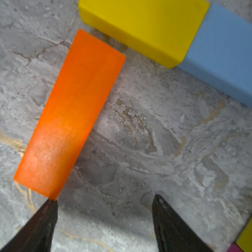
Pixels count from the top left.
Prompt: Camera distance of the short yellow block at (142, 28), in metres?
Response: Roughly 0.072 m.

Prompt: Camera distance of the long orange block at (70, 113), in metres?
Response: Roughly 0.078 m.

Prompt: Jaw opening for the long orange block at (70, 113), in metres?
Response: roughly 0.028 m

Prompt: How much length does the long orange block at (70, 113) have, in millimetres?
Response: Around 87 mm long.

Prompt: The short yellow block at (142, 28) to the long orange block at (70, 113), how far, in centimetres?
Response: Approximately 5.6 cm.

